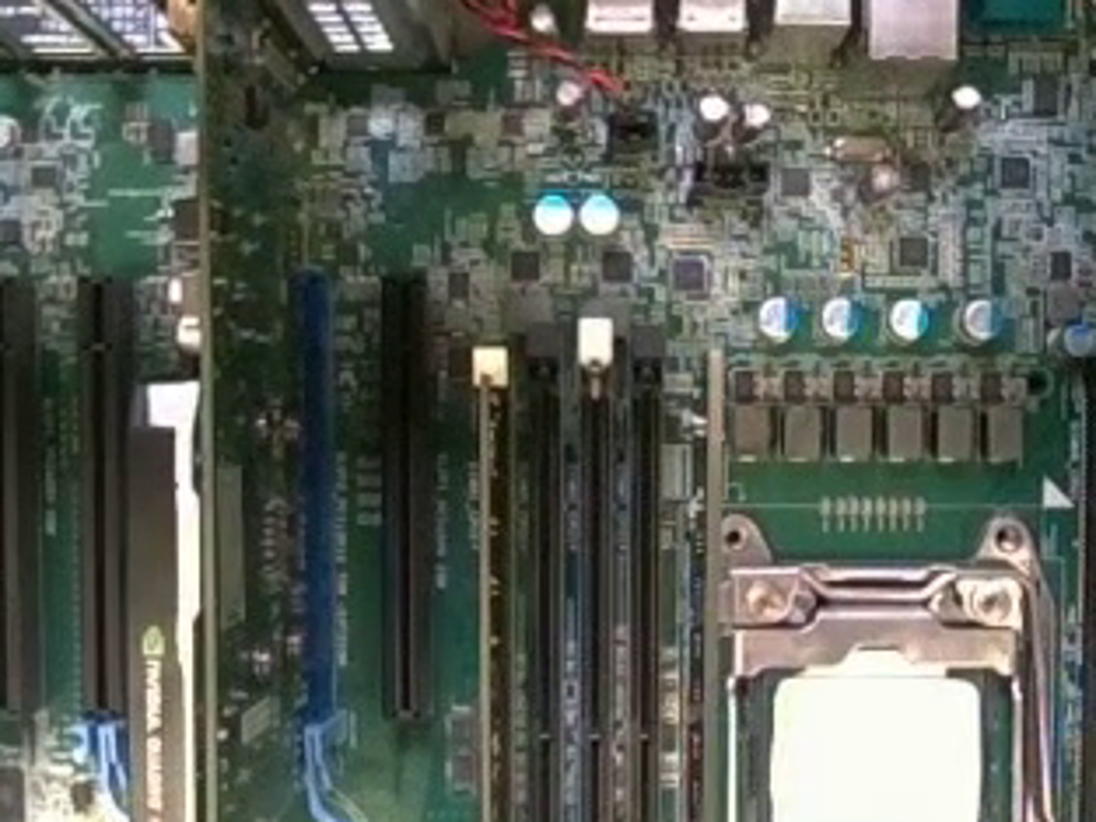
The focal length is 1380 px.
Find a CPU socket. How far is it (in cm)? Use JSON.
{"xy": [891, 809], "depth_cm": 28.1}
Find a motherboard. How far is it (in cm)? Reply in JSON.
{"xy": [369, 529], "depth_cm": 28.6}
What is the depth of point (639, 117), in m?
0.263
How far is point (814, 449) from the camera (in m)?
0.279
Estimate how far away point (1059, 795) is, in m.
0.288
